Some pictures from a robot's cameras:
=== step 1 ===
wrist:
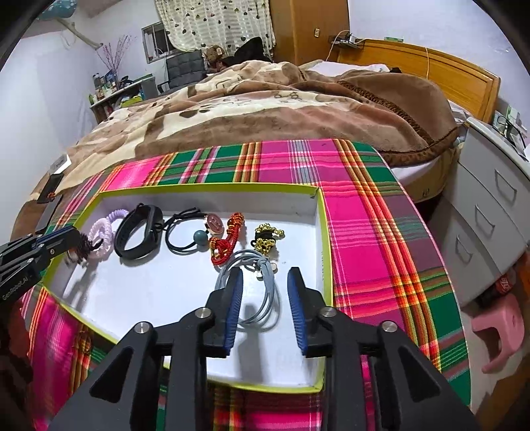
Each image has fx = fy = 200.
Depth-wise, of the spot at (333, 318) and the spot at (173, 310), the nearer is the spot at (333, 318).
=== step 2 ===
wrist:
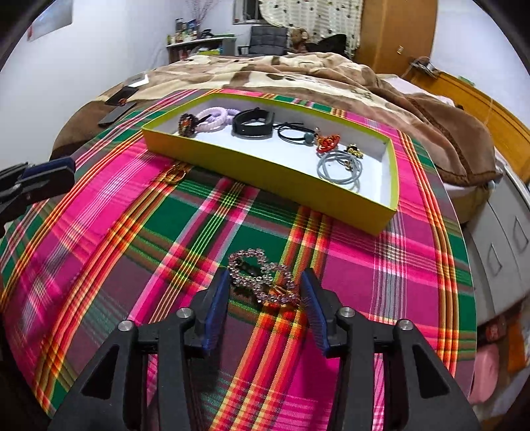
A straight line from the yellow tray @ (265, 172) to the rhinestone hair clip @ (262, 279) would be 8 cm long.
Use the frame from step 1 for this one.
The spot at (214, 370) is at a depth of 10 cm.
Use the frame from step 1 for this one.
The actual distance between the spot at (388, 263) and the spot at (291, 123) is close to 46 cm.
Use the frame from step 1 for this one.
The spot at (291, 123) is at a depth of 50 cm.
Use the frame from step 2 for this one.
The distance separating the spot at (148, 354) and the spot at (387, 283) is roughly 16 cm.
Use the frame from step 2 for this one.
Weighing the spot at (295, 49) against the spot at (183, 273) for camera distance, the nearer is the spot at (183, 273).
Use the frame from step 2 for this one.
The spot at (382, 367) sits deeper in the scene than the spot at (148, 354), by 3 cm.
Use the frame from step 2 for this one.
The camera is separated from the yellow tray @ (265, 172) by 16 cm.
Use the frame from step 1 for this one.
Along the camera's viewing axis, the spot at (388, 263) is 15 cm out.
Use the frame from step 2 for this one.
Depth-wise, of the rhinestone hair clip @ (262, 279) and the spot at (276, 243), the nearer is the rhinestone hair clip @ (262, 279).
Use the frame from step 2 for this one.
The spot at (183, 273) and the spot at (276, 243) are 7 cm apart.
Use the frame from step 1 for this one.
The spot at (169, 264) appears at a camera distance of 16 cm.
